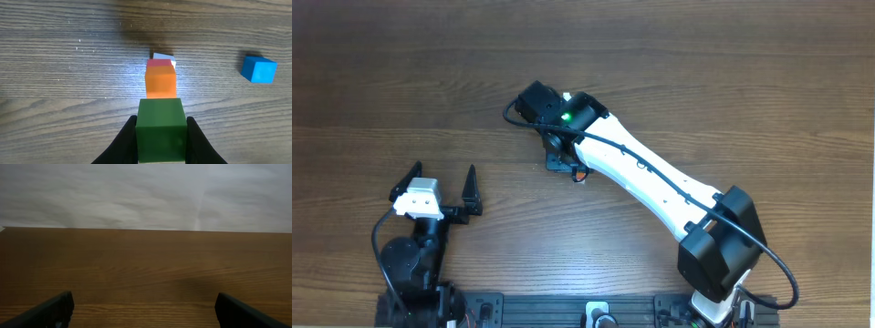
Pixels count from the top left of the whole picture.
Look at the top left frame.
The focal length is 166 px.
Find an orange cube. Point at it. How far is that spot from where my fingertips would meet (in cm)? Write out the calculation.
Where the fingertips would meet: pixel (161, 125), depth ~ 9.9 cm
Orange cube: pixel (161, 81), depth ~ 14.4 cm
Ahead = object depth - fingertip depth = 14.4 - 9.9 = 4.5 cm
Right of the fingertips ~ 0.0 cm
Down from the fingertips ~ -2.5 cm
Distance = sqrt(ahead**2 + right**2 + down**2) = sqrt(4.5**2 + 0.0**2 + (-2.5)**2) = 5.1 cm
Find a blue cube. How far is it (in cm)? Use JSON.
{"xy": [259, 69], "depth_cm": 19.1}
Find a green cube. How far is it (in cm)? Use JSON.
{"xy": [159, 128], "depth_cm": 8.4}
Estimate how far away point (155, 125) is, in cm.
8.5
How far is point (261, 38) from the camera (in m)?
0.204
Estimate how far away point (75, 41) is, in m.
0.202
